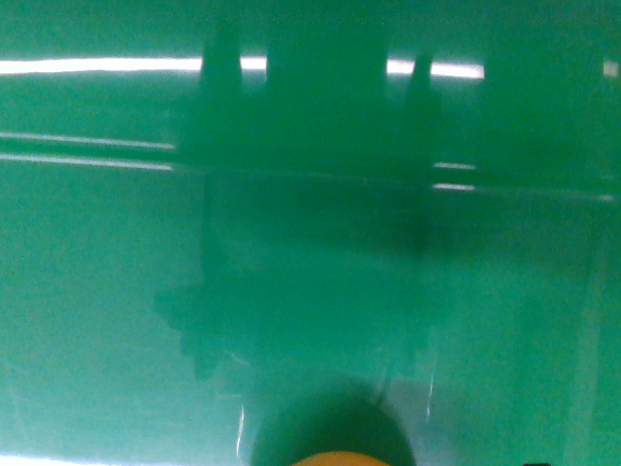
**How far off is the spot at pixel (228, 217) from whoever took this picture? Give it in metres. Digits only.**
0.209

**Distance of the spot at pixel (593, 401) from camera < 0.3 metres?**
Yes

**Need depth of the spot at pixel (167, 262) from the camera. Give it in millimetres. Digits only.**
210

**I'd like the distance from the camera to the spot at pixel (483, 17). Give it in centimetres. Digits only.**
20.5

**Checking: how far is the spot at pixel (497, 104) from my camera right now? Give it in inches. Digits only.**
8.2

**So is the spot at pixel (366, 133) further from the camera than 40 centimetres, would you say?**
No

